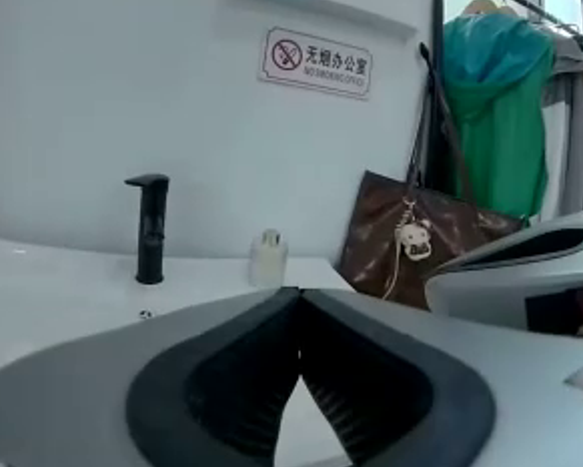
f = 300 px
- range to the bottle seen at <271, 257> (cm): 52.3
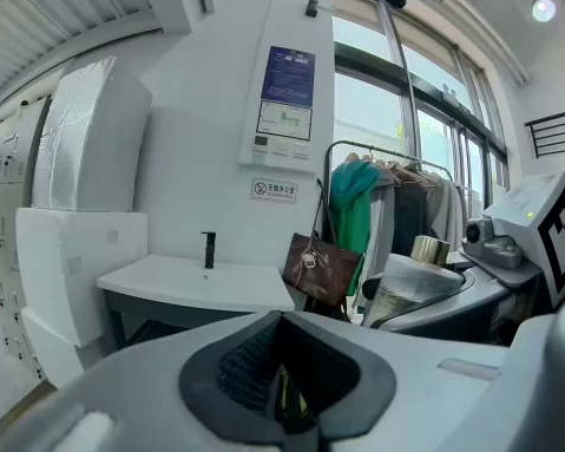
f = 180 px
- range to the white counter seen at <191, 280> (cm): 64.0
